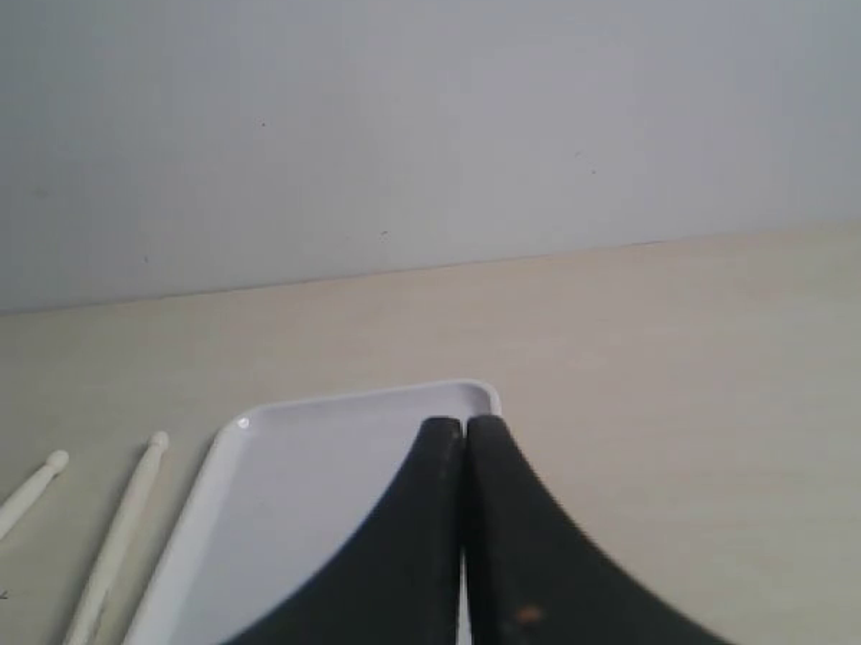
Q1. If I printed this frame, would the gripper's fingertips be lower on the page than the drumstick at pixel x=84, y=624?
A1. No.

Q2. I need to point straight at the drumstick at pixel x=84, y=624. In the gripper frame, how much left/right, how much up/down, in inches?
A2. Left by 7.4 in, down by 8.6 in.

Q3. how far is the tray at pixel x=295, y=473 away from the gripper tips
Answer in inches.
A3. 14.0 in.

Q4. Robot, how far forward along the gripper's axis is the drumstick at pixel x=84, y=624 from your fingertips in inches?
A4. 6.9 in.

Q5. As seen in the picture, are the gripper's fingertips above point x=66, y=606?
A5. Yes.

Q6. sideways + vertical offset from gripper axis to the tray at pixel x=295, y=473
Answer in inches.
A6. Left by 4.0 in, down by 7.9 in.

